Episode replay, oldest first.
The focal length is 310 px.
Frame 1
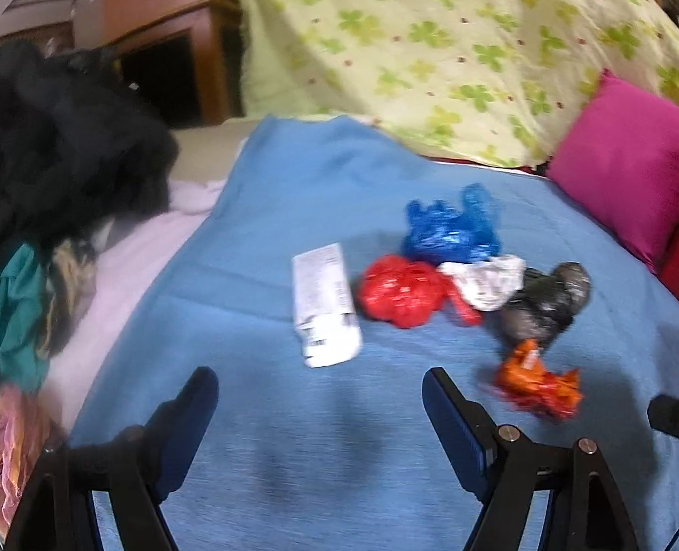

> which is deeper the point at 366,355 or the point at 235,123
point at 235,123
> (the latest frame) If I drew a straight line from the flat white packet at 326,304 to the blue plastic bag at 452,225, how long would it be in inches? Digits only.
5.6
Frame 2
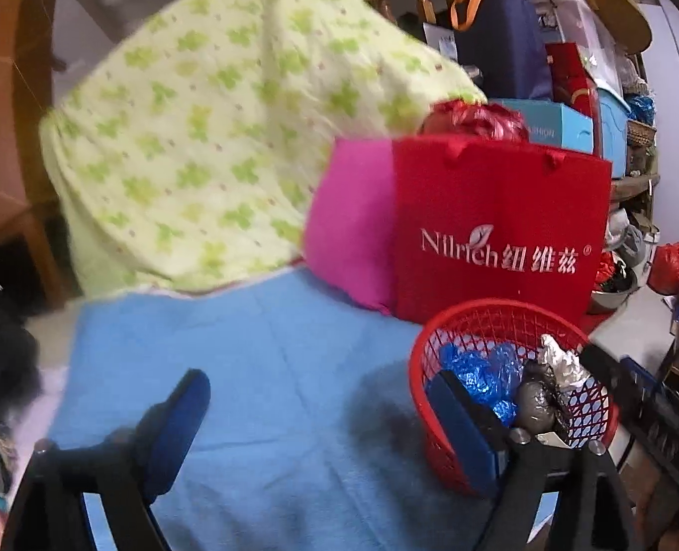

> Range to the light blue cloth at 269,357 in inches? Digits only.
20.6
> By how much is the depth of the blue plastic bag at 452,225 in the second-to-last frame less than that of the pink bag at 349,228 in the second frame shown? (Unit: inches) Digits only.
13.5
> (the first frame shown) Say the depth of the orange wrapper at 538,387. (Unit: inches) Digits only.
7.1
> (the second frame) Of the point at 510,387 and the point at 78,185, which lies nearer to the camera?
point at 510,387
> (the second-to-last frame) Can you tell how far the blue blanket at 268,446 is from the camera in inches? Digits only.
6.8
